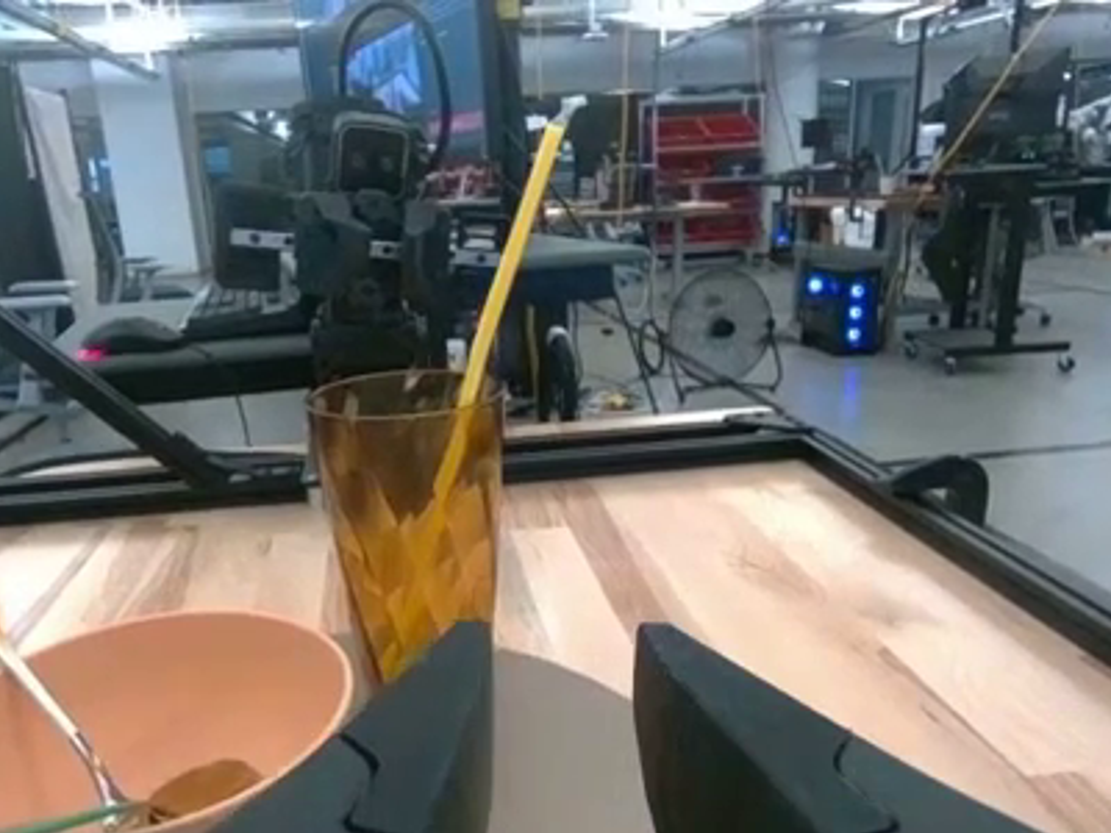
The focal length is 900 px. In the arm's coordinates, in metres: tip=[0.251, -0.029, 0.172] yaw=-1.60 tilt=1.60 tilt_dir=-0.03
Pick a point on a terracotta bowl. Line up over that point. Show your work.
Terracotta bowl: at (145, 709)
Spot straight below the gripper: below the image
Error right in the image ≈ -0.158 m
Error up in the image ≈ 0.228 m
Image right, in the arm's axes = (cos(yaw), sin(yaw)) = (cos(-1.60), sin(-1.60)) = (-0.029, -1.000)
Image up, in the arm's axes = (-sin(yaw), cos(yaw)) = (1.000, -0.029)
Move = error right · image right + error up · image up = -0.158 · (-0.029, -1.000) + 0.228 · (1.000, -0.029) = (0.233, 0.151) m
Target = tip + move = (0.251, -0.029) + (0.233, 0.151) = (0.484, 0.122) m
Distance to move = √(0.233² + 0.151²) = 0.278 m
Already lined up (within 0.02 m)? 0.278 ≥ 0.02, so no
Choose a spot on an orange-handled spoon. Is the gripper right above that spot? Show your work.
Orange-handled spoon: at (6, 653)
Spot straight below the gripper: below the image
Error right in the image ≈ -0.201 m
Error up in the image ≈ 0.213 m
Image right, in the arm's axes = (cos(yaw), sin(yaw)) = (cos(-1.60), sin(-1.60)) = (-0.029, -1.000)
Image up, in the arm's axes = (-sin(yaw), cos(yaw)) = (1.000, -0.029)
Move = error right · image right + error up · image up = -0.201 · (-0.029, -1.000) + 0.213 · (1.000, -0.029) = (0.219, 0.195) m
Target = tip + move = (0.251, -0.029) + (0.219, 0.195) = (0.470, 0.166) m
Distance to move = √(0.219² + 0.195²) = 0.293 m
Lined up (within 0.02 m)? 0.293 ≥ 0.02, so no
